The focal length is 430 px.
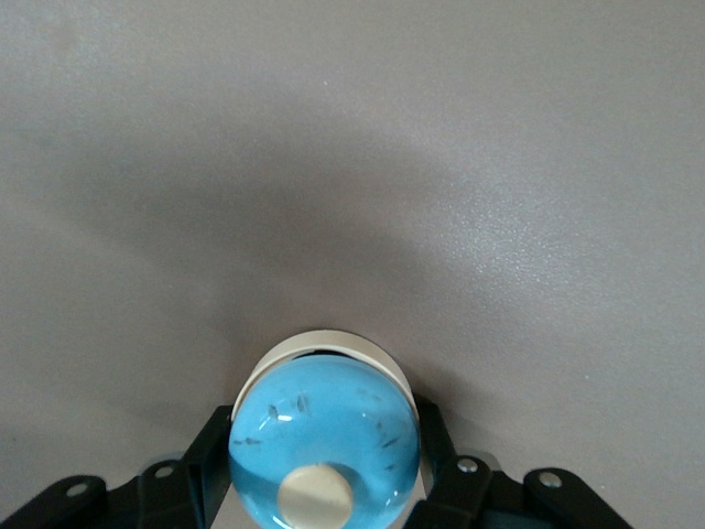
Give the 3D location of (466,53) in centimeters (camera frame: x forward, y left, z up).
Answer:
(13.0, -3.4, 6.5)

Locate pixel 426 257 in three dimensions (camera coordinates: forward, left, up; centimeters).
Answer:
(13.9, -2.3, 0.3)

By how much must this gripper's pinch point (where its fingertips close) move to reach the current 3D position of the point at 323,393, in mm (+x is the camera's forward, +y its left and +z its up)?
(-46, -2, 24)

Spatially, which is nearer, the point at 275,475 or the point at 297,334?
the point at 275,475

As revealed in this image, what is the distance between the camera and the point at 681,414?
14.3 cm

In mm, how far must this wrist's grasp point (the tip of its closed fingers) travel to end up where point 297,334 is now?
42

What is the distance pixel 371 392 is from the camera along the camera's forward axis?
12.2 centimetres

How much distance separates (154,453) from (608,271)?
169mm

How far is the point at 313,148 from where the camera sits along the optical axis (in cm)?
13.6

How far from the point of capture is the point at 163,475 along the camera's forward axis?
109mm

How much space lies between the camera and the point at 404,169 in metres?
0.136

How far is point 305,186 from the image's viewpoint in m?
0.138

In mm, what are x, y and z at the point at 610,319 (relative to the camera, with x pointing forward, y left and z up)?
(139, -84, -17)

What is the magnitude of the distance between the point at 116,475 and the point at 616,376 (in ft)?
0.591

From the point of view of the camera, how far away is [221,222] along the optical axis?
140 mm

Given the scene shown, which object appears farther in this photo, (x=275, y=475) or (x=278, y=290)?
(x=278, y=290)

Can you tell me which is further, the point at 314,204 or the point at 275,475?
the point at 314,204

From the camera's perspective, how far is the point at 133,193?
0.460ft

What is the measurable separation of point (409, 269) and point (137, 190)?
94mm

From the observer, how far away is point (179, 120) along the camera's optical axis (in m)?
0.137

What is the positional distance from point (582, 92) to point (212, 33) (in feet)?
0.382

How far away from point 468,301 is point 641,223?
0.196ft

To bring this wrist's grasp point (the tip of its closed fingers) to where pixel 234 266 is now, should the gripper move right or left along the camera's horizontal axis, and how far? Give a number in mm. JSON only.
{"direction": "left", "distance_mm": 30}

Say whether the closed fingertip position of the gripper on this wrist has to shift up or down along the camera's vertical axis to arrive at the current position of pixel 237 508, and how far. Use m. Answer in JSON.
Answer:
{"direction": "down", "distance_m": 0.029}

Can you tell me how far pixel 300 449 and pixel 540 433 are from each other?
85 millimetres
